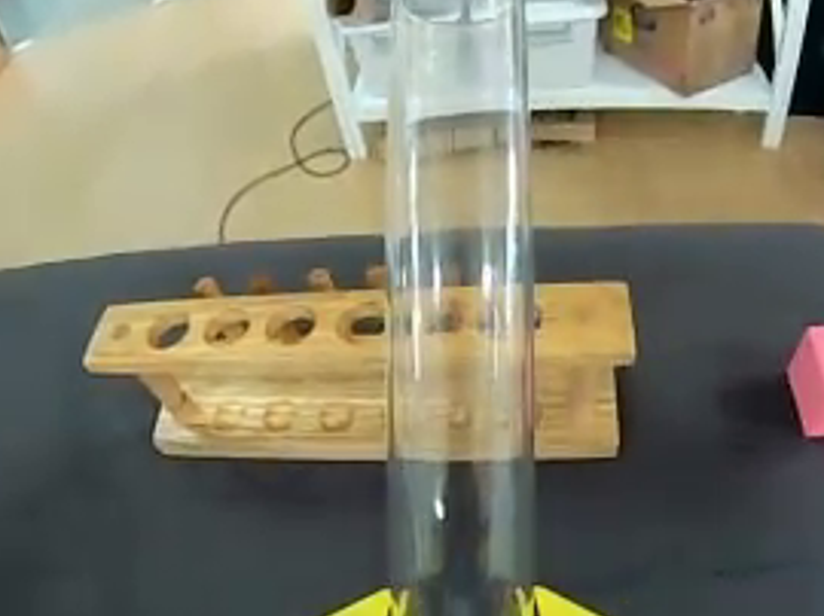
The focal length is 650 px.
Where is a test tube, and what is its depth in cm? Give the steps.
Position in the image: (456, 123)
Edge pixels: (388, 497), (532, 496)
Apparent size = sqrt((532 - 388)^2 + (497 - 496)^2) = 144 px
Real size ≈ 2.3 cm
Depth = focal length * real size / apparent size = 650 * 2.3 / 144 = 10.4 cm
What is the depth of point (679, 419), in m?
0.31
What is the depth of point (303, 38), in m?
2.20
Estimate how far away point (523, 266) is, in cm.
10.1
